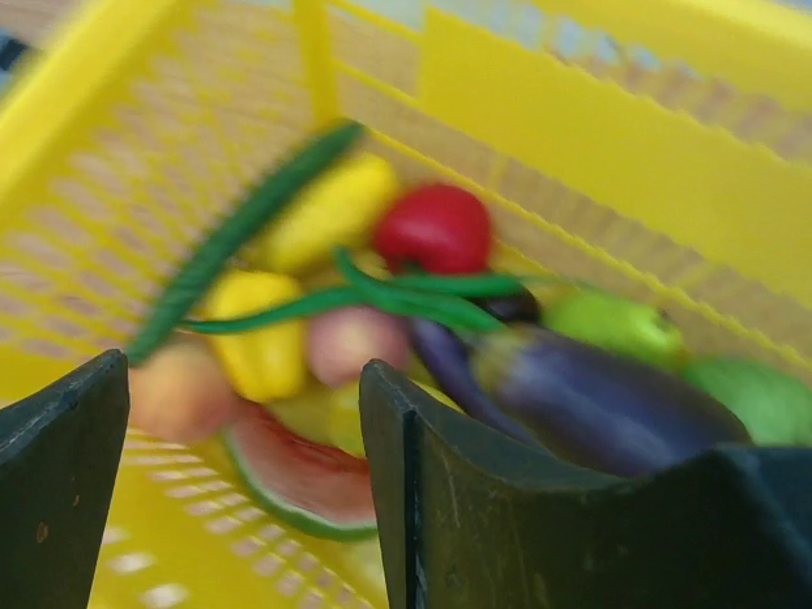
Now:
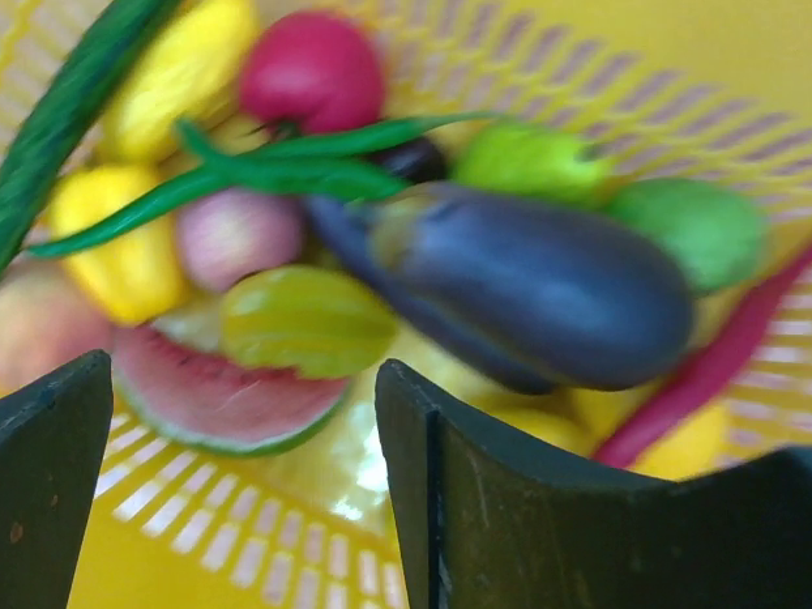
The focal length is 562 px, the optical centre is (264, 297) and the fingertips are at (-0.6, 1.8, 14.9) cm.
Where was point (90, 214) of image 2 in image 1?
[243, 306]
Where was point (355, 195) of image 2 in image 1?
[462, 325]
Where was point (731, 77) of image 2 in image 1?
[781, 281]
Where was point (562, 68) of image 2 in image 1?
[643, 257]
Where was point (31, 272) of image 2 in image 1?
[187, 343]
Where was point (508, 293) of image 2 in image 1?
[590, 421]
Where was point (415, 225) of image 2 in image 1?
[513, 352]
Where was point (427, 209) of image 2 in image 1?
[525, 342]
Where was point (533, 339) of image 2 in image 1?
[611, 464]
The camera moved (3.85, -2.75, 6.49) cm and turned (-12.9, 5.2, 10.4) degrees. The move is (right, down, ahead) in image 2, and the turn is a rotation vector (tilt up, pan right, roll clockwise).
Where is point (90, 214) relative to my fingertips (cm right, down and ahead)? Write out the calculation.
In image 1: (243, 306)
Lens distortion: small
Without the rotation = (243, 306) rotated by (12.9, -5.2, -10.4) degrees = (181, 186)
Shift in x = 181 - 90 = 91 px
Pixels from centre = 181 - 264 = -83 px
Depth = (focal length * move right - pixels from centre * move ahead) / shift = (562 * 3.85 - (-83) * 6.49) / 91 = (2163.7 - (-538.67)) / 91 = 2702.37 / 91 = 29.7 cm
Right of the camera = (x - centre x) * depth / focal length = (90 - 264) * 29.7 / 562 = -9.2 cm
Down from the camera = (y - centre y) * depth / focal length = (214 - 297) * 29.7 / 562 = -4.4 cm
From the fingertips = (right, down, depth) - fingertips = (-9.2, -4.4, 29.7) - (-0.6, 1.8, 14.9) = (-8.6, -6.2, 14.8) cm
Between the fingers? no
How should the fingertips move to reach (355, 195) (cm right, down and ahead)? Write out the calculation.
In image 1: (462, 325)
Lens distortion: small
Without the rotation = (462, 325) rotated by (12.9, -5.2, -10.4) degrees = (400, 167)
Shift in x = 400 - 355 = 45 px
Pixels from centre = 400 - 264 = 136 px
Depth = (focal length * move right - pixels from centre * move ahead) / shift = (562 * 3.85 - 136 * 6.49) / 45 = (2163.7 - 882.64) / 45 = 1281.06 / 45 = 28.5 cm
Right of the camera = (x - centre x) * depth / focal length = (355 - 264) * 28.5 / 562 = 4.6 cm
Down from the camera = (y - centre y) * depth / focal length = (195 - 297) * 28.5 / 562 = -5.2 cm
From the fingertips = (right, down, depth) - fingertips = (4.6, -5.2, 28.5) - (-0.6, 1.8, 14.9) = (5.2, -7.0, 13.6) cm
Between the fingers? no
